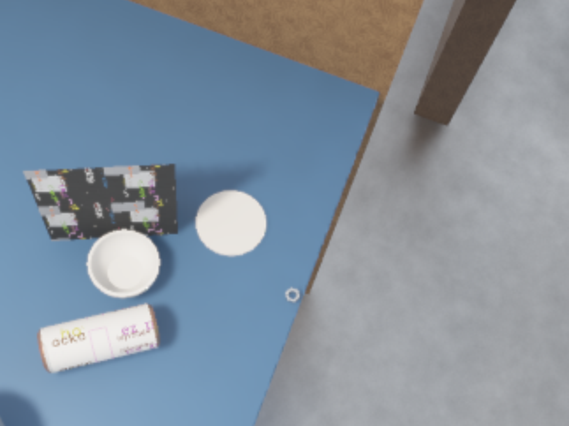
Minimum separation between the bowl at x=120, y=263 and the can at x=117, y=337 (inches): 0.5
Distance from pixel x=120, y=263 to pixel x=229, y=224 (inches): 5.7
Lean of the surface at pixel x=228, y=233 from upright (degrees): 90
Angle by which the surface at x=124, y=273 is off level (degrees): 0
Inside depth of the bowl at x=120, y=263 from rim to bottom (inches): 1.3
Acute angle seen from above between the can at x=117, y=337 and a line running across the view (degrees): 16
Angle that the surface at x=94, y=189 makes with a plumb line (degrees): 0
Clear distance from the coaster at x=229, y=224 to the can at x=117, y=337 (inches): 4.4
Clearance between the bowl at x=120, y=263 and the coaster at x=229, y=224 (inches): 2.6
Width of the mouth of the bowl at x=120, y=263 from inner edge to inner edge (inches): 3.0
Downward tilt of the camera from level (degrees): 65
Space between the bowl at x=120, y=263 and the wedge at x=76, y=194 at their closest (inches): 0.3
